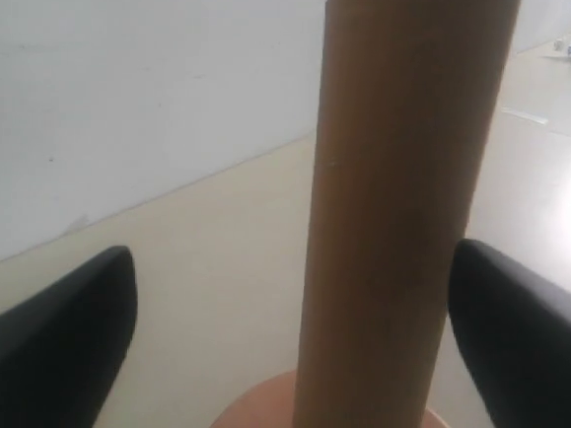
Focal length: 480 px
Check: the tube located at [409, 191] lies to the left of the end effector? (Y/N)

N.

